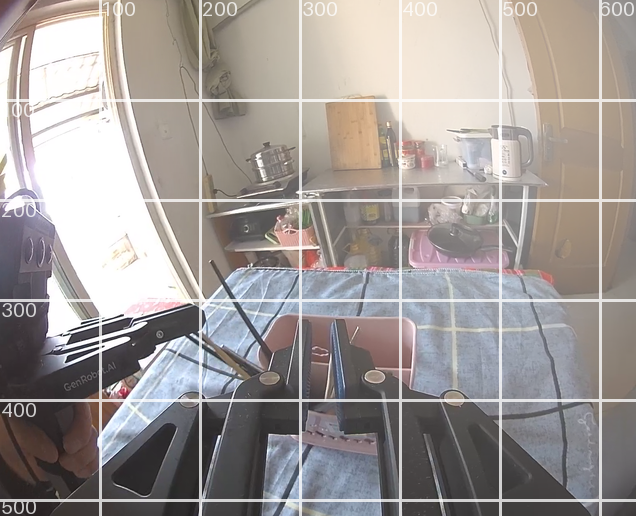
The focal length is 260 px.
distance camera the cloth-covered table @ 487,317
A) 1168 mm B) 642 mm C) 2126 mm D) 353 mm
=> D
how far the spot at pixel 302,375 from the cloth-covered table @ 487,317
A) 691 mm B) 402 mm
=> B
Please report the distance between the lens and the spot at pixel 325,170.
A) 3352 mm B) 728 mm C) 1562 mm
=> C
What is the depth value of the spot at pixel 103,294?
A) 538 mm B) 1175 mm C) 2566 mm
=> C
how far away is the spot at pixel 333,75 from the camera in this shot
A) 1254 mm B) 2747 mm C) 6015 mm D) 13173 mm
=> A
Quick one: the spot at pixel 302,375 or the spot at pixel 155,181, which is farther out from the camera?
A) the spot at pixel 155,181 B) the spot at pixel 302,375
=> A
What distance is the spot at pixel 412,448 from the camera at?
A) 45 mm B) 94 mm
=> A
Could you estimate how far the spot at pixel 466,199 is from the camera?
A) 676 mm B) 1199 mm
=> B
